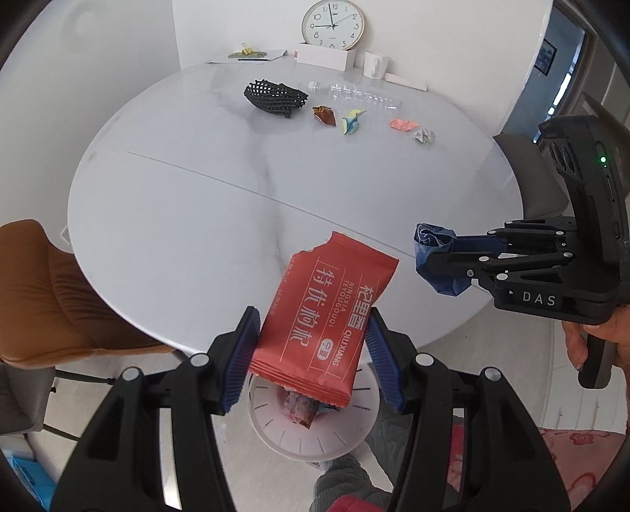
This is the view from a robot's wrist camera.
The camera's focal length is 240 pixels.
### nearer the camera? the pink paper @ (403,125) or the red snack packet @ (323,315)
the red snack packet

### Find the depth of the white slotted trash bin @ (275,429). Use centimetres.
about 42 cm

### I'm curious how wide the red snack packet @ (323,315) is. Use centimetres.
about 4 cm

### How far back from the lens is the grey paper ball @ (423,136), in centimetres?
about 44 cm

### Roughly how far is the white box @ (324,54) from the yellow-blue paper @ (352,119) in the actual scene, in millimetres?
about 502 mm

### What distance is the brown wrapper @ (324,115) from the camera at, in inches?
about 17 in

